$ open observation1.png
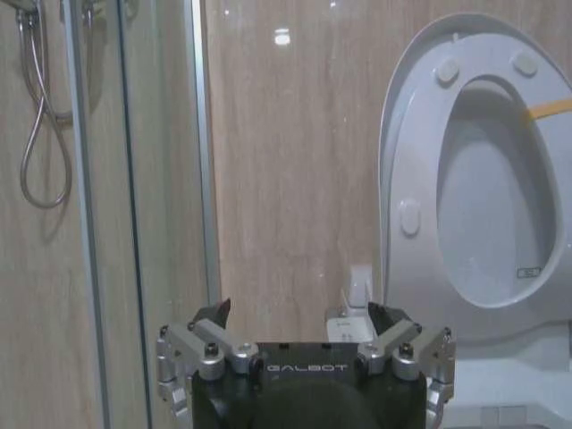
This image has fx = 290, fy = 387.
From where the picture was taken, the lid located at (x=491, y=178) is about 22.7 inches away.
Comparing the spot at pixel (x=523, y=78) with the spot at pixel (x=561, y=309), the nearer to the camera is the spot at pixel (x=561, y=309).
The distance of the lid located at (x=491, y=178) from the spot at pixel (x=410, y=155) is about 7.3 inches.
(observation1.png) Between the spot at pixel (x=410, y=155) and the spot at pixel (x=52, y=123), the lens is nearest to the spot at pixel (x=410, y=155).
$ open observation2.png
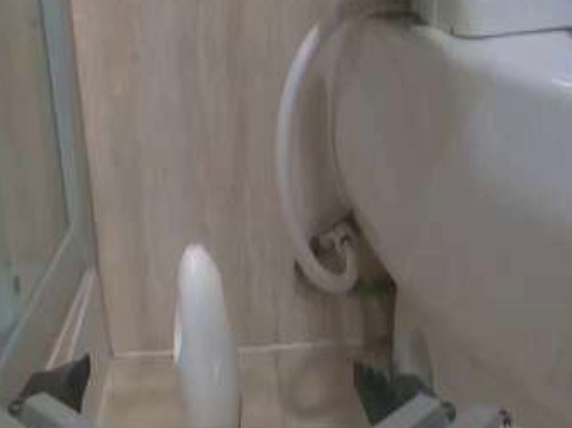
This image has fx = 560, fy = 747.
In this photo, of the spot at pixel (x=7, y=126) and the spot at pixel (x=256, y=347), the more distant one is the spot at pixel (x=256, y=347).
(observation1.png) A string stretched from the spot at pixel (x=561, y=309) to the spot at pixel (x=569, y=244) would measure 3.3 inches.
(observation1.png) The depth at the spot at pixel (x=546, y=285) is 18.9 inches.
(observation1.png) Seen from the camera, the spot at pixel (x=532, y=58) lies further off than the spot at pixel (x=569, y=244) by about 2.9 inches.
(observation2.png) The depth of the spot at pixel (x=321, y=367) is 31.8 inches.
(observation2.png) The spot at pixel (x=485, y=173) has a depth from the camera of 14.6 inches.
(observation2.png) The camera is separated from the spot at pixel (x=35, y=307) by 24.6 inches.
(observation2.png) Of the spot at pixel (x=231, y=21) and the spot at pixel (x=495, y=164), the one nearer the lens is the spot at pixel (x=495, y=164).
